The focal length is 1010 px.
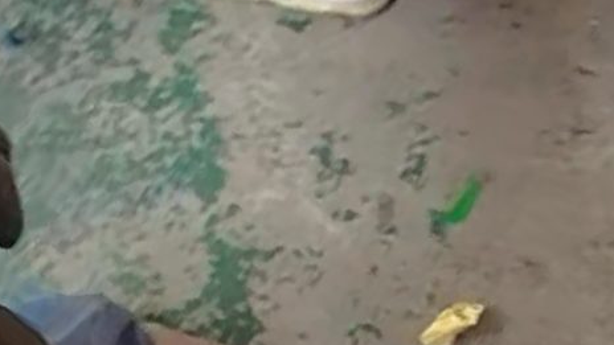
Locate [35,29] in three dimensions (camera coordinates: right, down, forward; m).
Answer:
(-0.302, -0.160, 1.203)

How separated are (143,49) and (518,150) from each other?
43.6 centimetres

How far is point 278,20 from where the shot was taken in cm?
118.1

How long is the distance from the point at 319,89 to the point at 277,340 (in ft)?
0.935

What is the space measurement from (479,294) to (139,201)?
0.383m

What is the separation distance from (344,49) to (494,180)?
0.238m

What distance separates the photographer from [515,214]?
1063mm

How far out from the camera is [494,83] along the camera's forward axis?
110.4 cm

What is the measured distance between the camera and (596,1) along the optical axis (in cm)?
110.9

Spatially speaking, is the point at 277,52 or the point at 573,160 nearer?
the point at 573,160

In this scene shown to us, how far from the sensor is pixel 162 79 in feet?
3.851

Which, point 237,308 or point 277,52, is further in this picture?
point 277,52

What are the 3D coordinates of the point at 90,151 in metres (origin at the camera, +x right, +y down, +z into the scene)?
(-0.236, -0.023, 1.165)

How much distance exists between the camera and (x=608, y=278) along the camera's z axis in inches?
40.80

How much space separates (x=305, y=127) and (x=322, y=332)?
0.229 metres

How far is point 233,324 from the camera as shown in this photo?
1075 mm

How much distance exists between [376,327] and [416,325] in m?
0.043

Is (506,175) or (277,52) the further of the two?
(277,52)

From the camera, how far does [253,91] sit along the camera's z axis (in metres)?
1.138

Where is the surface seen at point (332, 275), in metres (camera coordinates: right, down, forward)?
(0.028, 0.111, 1.091)

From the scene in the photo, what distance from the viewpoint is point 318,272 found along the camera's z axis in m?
1.094
